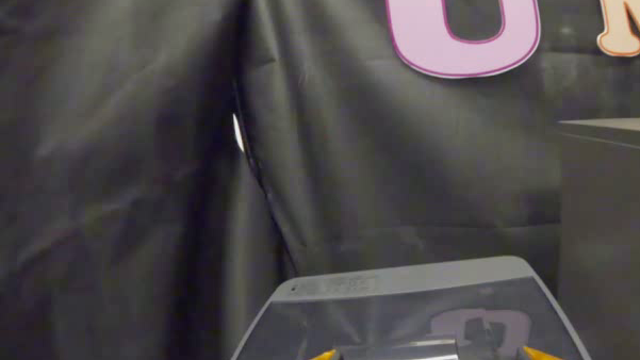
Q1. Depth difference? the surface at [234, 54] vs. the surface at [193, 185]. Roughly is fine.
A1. 4 inches

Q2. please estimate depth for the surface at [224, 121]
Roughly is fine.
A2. 22 inches

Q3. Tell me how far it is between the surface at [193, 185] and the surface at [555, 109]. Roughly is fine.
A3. 23 inches

